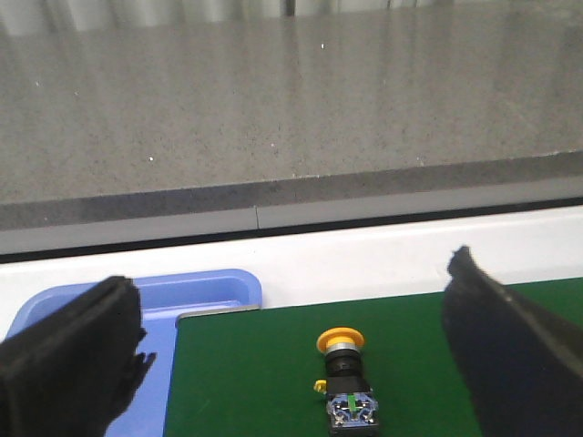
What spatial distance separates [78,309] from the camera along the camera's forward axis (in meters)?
0.094

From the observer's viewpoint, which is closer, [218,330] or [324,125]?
[218,330]

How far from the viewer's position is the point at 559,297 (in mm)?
405

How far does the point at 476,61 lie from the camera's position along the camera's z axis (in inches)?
31.16

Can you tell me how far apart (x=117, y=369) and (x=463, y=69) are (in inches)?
30.98

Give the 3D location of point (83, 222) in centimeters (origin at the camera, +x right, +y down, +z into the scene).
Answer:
(-25.4, 2.7, 55.1)

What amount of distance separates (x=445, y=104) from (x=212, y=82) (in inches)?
15.07

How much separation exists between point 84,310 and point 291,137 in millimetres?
535

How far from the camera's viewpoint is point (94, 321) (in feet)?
0.295

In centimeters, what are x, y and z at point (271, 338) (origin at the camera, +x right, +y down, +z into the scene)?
(-1.7, 11.9, 38.9)

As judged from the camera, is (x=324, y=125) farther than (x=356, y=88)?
No

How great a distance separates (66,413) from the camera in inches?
3.08

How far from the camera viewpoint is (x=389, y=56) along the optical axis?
0.827m

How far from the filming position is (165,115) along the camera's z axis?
68.2 cm

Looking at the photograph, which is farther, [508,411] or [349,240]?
[349,240]

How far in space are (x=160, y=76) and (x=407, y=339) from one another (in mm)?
634

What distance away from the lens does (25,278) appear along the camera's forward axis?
0.549 metres
